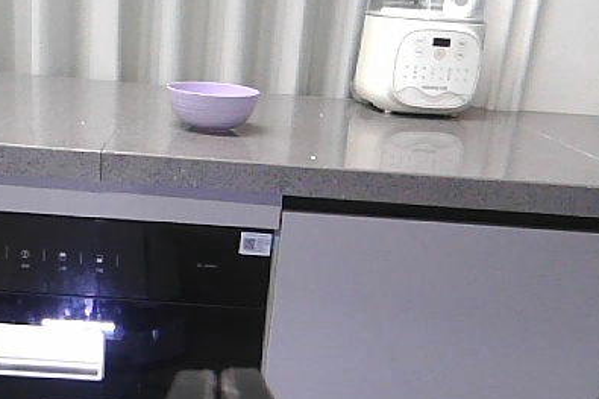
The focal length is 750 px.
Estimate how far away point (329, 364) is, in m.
1.022
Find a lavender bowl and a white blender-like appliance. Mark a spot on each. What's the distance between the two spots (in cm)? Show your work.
Lavender bowl: at (210, 105), depth ≈ 102.4 cm
White blender-like appliance: at (419, 64), depth ≈ 129.9 cm
Gap across the image ≈ 37.5 cm
Depth gap = 129.9 − 102.4 = 27.5 cm
Total distance = √(gap across the image² + depth gap²) = √(37.5² + 27.5²) = 46.5 cm
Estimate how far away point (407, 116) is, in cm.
134.7
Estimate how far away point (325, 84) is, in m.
1.567
